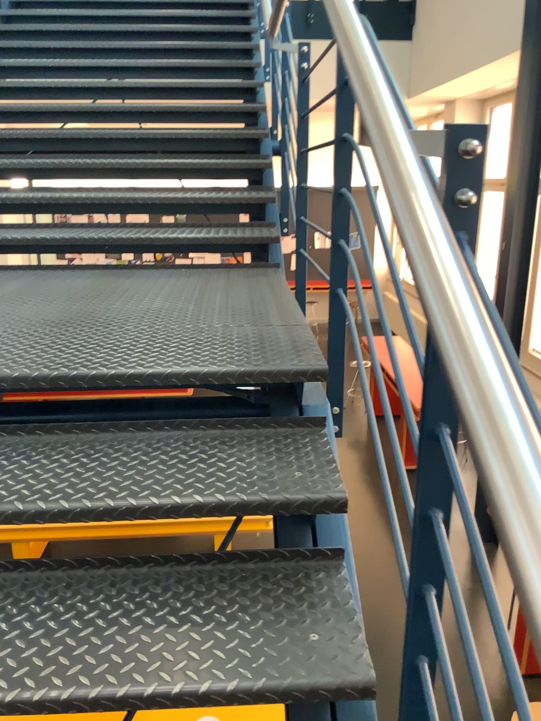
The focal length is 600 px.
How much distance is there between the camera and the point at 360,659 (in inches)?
39.6

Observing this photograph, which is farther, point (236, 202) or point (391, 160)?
point (236, 202)

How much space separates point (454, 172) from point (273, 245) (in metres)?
2.28

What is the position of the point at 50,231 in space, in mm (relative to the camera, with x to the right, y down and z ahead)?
(-1131, -629, 3088)

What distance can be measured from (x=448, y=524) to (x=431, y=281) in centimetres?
49

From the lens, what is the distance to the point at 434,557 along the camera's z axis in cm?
92

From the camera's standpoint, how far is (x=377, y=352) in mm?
1223

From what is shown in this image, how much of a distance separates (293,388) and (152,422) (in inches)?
15.0

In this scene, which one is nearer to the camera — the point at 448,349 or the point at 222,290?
the point at 448,349

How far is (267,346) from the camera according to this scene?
5.27ft

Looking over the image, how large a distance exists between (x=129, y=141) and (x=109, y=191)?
0.48 meters

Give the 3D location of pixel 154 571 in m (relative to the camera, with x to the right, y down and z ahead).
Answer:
(-0.24, 0.45, 1.23)

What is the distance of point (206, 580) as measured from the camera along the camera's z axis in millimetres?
1205

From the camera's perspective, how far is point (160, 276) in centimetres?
262

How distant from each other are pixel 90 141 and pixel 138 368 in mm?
2623

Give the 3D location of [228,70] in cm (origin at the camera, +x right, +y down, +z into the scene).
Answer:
(-30, -208, 439)

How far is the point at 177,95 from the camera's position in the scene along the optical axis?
405 centimetres

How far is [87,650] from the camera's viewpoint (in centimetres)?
102

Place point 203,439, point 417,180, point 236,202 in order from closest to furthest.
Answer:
1. point 417,180
2. point 203,439
3. point 236,202

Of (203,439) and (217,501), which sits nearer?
(217,501)

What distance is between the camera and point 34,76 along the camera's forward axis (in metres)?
4.15

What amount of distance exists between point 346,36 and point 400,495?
766mm

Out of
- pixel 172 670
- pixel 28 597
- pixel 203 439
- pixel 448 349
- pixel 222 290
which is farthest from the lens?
pixel 222 290
